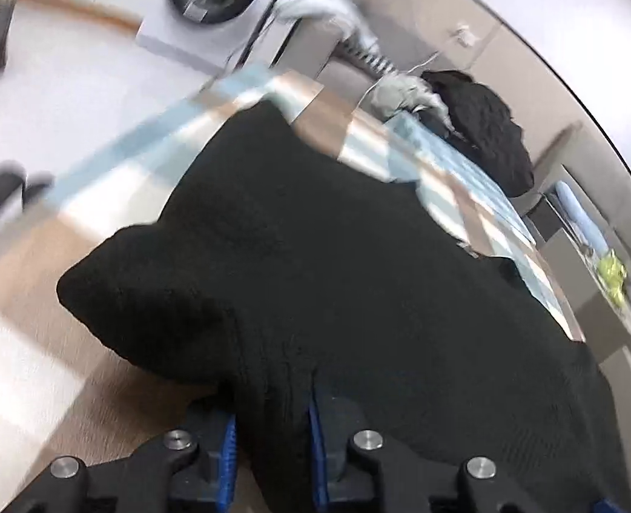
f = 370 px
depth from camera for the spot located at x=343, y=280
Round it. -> 9 inches
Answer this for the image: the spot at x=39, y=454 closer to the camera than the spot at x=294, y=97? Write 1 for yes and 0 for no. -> 1
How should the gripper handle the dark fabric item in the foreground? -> Pinch it firmly and lift slowly.
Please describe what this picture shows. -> A robotic or hand-held gripper is positioned at a black cloth item on a checked fabric surface in a room, with more fabric piled in the background.
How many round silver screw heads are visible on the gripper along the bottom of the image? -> Four screw heads.
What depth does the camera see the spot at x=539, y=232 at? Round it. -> 105 inches
